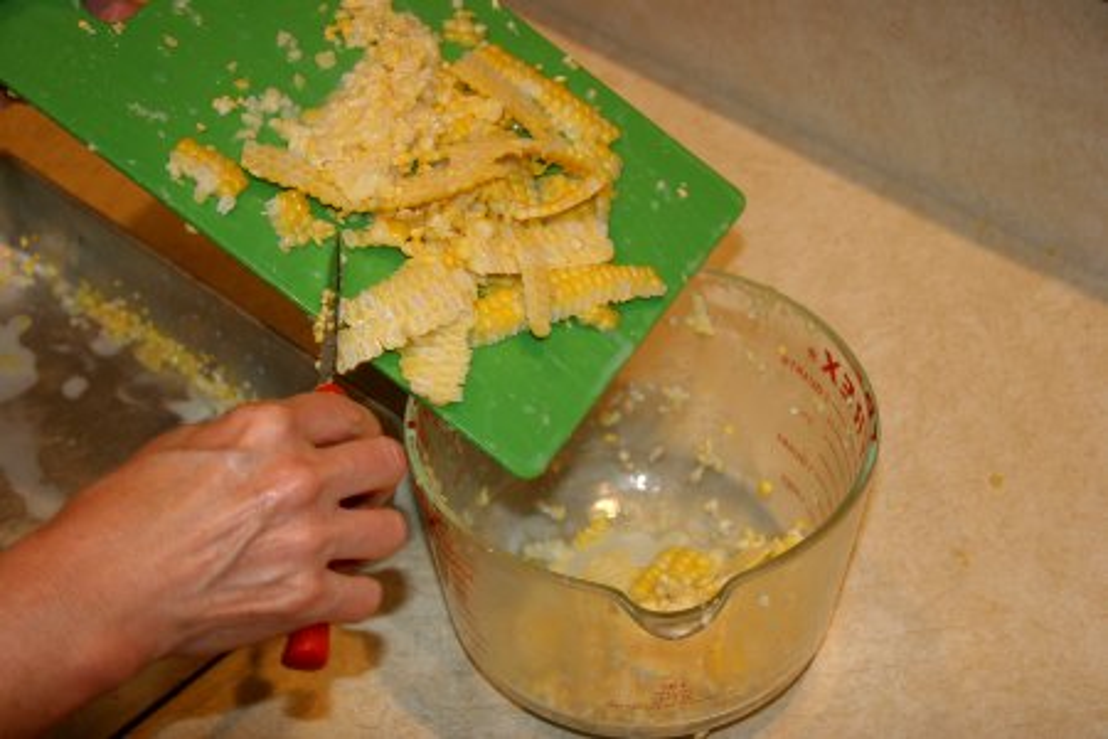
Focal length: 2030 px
### How far is it from the knife handle located at (316, 634) over to the measuring cup spout located at (675, 619)? Round it. Reply in plain English.
Approximately 0.15 metres.

### What is the depth value of the measuring cup spout? Round it. Reply in plain English.
Roughly 0.83 metres.

### So how far away from us is the knife handle located at (316, 634) in this picture? Round it. Reply in plain English.
Somewhere near 0.83 metres.

### The knife or the spot at (680, 358), farther from camera? Reply in plain English.
The spot at (680, 358) is further.

### Which of the spot at (619, 400) or the spot at (141, 486) is the shorter distance from the camera? Reply in plain English.
The spot at (141, 486), by the look of it.

### How far is the knife located at (316, 636) to the spot at (680, 358)? Round it. Reply in plain English.
Looks like 0.28 metres.

### What is the distance between the camera and the spot at (880, 92)? Round it. Reply in plain English.
Estimated at 1.11 metres.

